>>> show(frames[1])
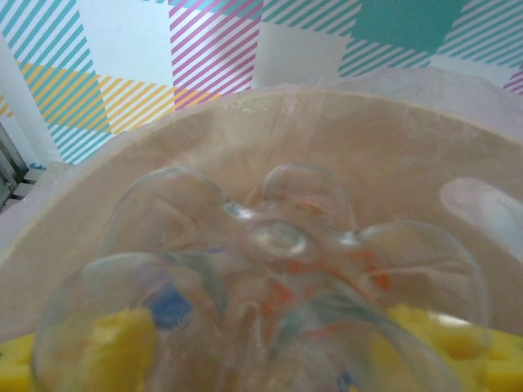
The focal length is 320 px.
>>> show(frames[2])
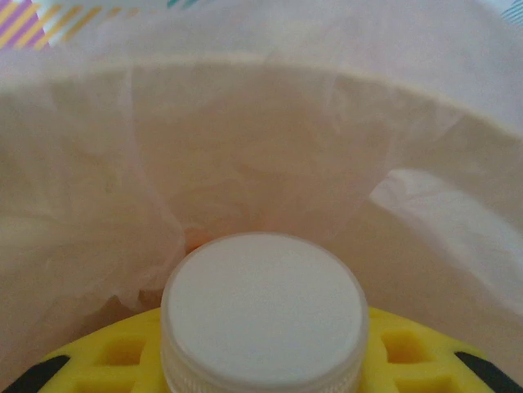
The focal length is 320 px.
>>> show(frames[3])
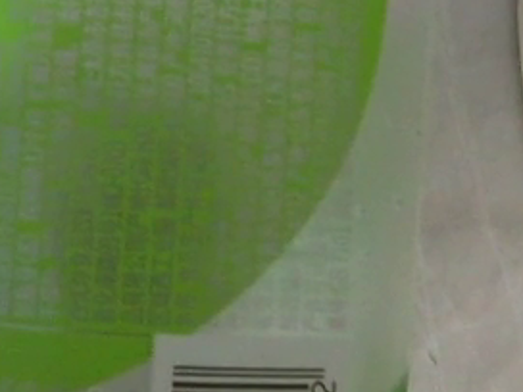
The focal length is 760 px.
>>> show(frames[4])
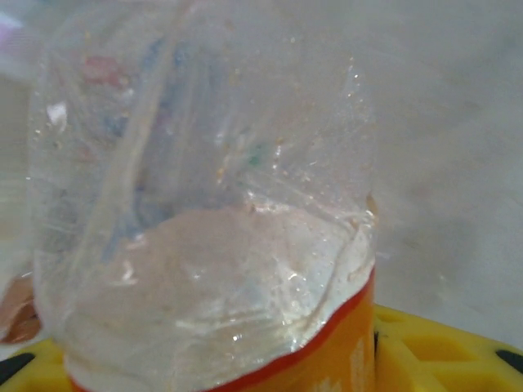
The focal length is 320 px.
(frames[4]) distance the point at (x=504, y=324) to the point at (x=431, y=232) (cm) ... 7
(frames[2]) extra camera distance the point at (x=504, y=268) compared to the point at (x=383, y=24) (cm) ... 4
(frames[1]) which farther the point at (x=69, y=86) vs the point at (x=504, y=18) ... point at (x=69, y=86)
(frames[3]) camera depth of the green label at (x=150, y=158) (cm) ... 7
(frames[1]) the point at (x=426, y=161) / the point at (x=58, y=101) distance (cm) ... 41
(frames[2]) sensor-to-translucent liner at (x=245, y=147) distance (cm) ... 9
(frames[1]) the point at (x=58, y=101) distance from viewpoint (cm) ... 39
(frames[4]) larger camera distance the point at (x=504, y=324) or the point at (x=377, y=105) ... point at (x=377, y=105)
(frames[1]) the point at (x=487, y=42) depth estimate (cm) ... 30
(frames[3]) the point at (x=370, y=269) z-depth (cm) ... 7
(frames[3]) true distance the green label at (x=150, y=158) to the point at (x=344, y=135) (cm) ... 2
